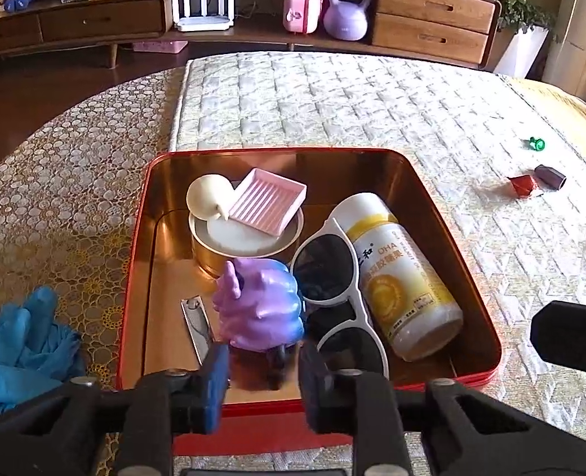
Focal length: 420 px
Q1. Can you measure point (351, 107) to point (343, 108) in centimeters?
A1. 1.1 centimeters

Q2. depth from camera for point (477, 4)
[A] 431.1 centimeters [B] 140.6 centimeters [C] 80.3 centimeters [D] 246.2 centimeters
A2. [B] 140.6 centimeters

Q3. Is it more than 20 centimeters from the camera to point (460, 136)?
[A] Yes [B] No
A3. [A] Yes

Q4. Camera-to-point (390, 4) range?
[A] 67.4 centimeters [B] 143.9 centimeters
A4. [B] 143.9 centimeters

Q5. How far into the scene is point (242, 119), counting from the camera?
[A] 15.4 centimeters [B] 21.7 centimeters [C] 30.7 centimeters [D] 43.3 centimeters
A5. [D] 43.3 centimeters

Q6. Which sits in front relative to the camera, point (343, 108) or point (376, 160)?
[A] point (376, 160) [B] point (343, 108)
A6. [A] point (376, 160)

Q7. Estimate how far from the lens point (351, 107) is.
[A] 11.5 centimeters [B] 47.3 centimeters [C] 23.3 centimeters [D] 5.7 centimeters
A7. [B] 47.3 centimeters

